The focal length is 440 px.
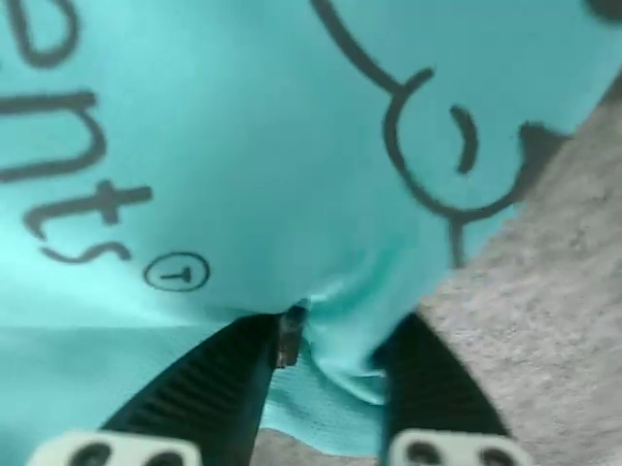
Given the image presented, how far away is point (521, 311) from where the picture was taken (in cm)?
12.6

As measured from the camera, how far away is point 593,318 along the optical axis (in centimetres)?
13.4

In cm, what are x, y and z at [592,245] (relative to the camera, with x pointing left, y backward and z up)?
(-6.9, -11.2, -0.3)

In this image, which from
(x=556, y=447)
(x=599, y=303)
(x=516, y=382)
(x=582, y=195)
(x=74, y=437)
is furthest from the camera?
(x=556, y=447)

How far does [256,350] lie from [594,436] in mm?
177

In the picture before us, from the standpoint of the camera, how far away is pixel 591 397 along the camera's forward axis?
170 millimetres

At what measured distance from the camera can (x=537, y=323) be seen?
5.17 inches

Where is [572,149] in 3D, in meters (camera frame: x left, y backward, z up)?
(-0.052, -0.091, 0.017)

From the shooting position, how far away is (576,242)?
0.361 feet

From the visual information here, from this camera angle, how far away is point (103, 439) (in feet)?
0.23

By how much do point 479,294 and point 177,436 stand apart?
8.1 cm

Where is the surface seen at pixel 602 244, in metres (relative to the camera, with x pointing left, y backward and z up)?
(-0.072, -0.112, -0.003)

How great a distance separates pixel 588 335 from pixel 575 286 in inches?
1.14

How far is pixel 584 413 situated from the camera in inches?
7.02

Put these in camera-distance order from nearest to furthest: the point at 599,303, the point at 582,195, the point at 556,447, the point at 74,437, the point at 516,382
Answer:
the point at 74,437, the point at 582,195, the point at 599,303, the point at 516,382, the point at 556,447

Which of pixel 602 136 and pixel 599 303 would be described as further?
pixel 599 303

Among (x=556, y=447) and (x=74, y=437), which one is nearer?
(x=74, y=437)

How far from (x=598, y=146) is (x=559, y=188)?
0.45 inches

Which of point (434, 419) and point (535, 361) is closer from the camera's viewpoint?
point (434, 419)

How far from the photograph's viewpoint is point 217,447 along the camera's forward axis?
3.11 inches

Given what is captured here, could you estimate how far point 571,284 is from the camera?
0.12 m
